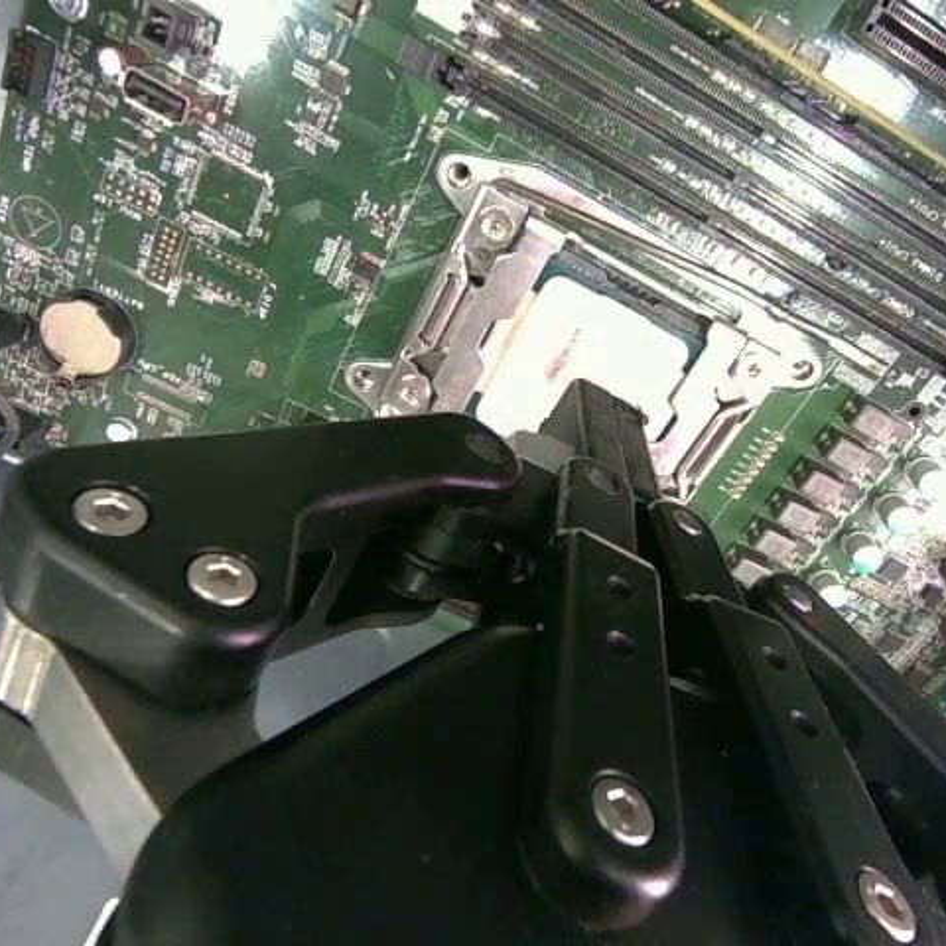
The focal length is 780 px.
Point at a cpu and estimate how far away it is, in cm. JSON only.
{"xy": [580, 345], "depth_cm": 18.7}
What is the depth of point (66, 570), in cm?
6.4
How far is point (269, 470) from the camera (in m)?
0.09
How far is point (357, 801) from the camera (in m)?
0.06
